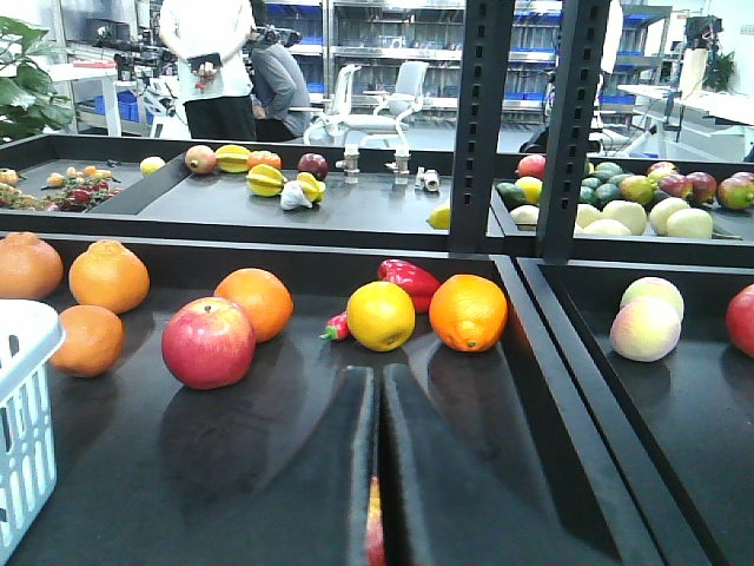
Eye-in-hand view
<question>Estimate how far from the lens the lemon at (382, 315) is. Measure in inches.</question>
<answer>Approximately 26.6 inches</answer>
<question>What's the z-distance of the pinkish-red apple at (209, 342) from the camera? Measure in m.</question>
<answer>Approximately 0.587 meters</answer>
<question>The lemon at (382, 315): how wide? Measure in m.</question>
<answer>Approximately 0.082 meters</answer>
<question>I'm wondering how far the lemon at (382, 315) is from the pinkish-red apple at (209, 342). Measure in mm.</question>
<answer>Approximately 197 millimeters</answer>
